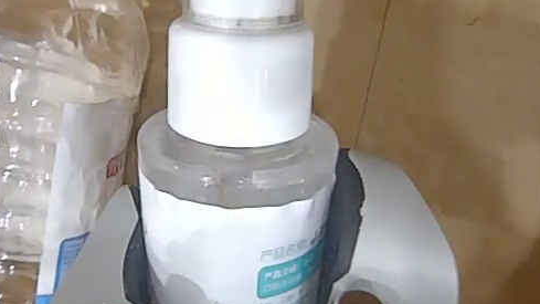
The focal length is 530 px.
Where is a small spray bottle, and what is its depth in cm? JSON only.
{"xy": [240, 160], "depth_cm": 9.3}
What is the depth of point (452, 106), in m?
0.154
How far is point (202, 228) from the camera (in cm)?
9.4
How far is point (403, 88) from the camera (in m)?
0.157
